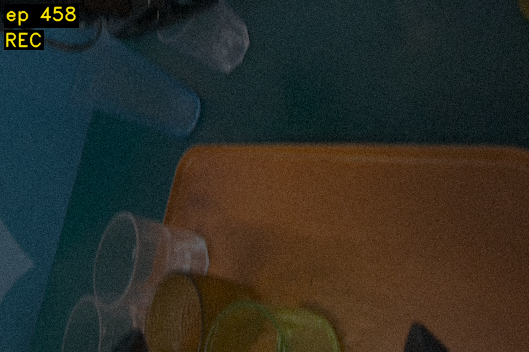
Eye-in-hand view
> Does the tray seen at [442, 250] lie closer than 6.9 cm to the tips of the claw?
no
